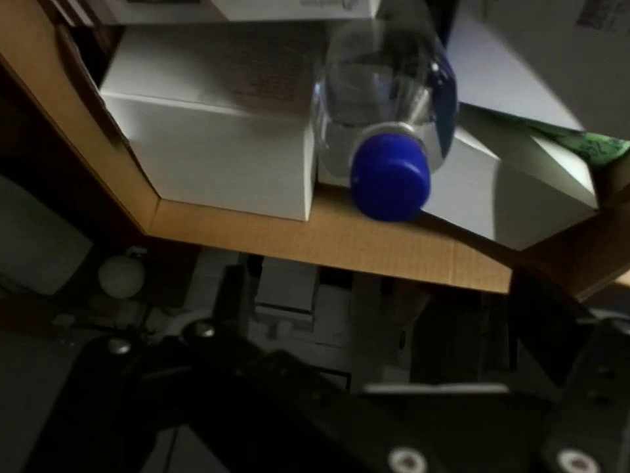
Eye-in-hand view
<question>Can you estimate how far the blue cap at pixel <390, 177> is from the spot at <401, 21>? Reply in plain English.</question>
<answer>Between the spot at <401, 21> and the blue cap at pixel <390, 177>, the distance is 92 millimetres.</answer>
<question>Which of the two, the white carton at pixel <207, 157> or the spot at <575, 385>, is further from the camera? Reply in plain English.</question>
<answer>Of the white carton at pixel <207, 157> and the spot at <575, 385>, the one with the larger depth is the white carton at pixel <207, 157>.</answer>
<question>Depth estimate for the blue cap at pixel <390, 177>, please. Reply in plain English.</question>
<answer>The estimated depth of the blue cap at pixel <390, 177> from the camera is 178 millimetres.</answer>
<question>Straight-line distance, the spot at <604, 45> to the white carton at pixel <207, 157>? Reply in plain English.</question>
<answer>The actual distance between the spot at <604, 45> and the white carton at pixel <207, 157> is close to 259 millimetres.</answer>
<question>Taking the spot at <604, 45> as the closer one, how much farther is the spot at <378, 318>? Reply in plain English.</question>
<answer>The spot at <378, 318> is farther from the camera than the spot at <604, 45> by 3067 millimetres.</answer>
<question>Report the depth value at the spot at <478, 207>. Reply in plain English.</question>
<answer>The camera's distance to the spot at <478, 207> comes out to 380 millimetres.</answer>
